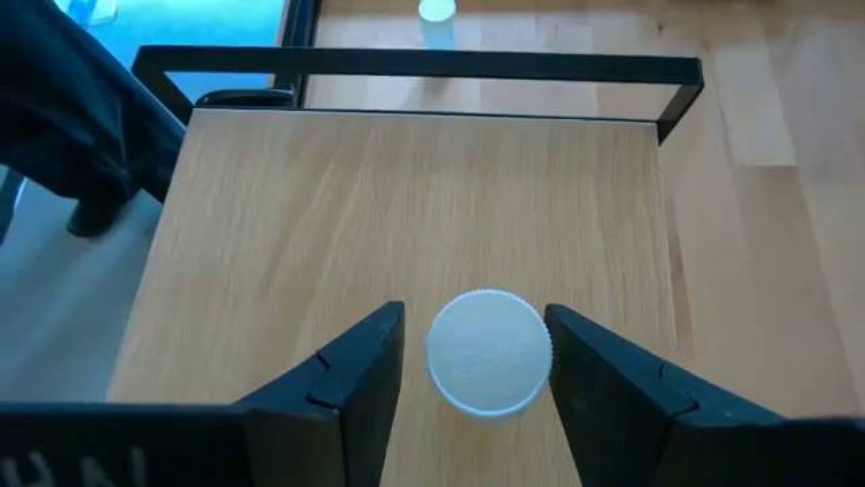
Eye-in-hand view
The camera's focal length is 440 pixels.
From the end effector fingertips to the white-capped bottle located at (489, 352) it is 0.9 cm.
